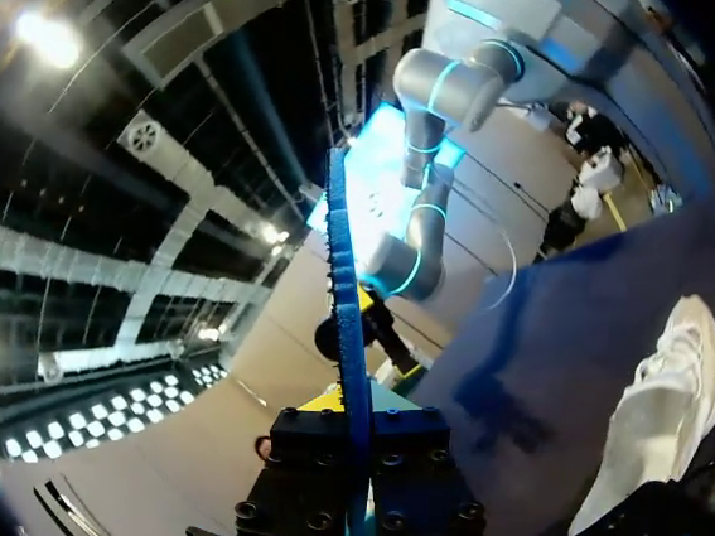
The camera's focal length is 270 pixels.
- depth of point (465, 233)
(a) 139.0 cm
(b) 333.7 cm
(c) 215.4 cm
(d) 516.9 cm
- (c) 215.4 cm
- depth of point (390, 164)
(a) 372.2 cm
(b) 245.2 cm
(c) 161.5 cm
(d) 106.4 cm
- (c) 161.5 cm
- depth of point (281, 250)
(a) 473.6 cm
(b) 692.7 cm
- (b) 692.7 cm
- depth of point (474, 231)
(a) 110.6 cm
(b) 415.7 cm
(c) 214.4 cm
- (c) 214.4 cm
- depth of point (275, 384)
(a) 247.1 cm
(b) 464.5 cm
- (a) 247.1 cm
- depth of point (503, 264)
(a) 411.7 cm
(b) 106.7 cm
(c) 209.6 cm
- (c) 209.6 cm
